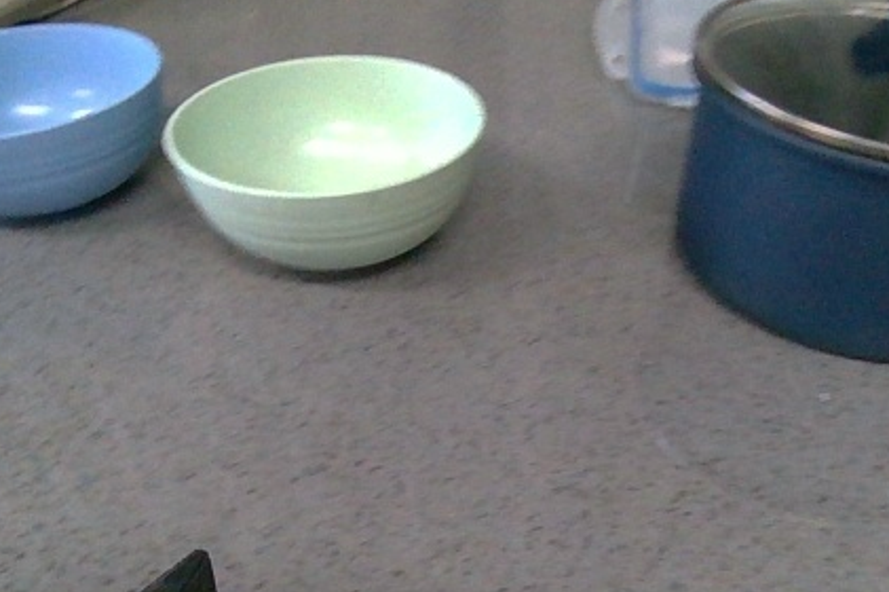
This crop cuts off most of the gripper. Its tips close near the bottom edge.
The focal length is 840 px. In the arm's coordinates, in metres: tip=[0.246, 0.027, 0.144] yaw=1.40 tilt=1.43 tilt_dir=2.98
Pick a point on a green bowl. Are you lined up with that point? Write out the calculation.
Green bowl: at (328, 157)
Where the gripper would land if lowered straight down: below the picture
Gap right in the picture ≈ -0.083 m
Gap up in the picture ≈ 0.324 m
Picture right, in the arm's axes = (cos(yaw), sin(yaw)) = (cos(1.40), sin(1.40)) = (0.170, 0.985)
Picture up, in the arm's axes = (-sin(yaw), cos(yaw)) = (-0.985, 0.170)
Move = gap right · picture right + gap up · picture up = -0.083 · (0.170, 0.985) + 0.324 · (-0.985, 0.170) = (-0.333, -0.027) m
Target = tip + move = (0.246, 0.027) + (-0.333, -0.027) = (-0.087, 0.000) m
Length of the move = √((-0.333)² + (-0.027)²) = 0.334 m
Lined up (within 0.02 m)? 0.334 ≥ 0.02, so no
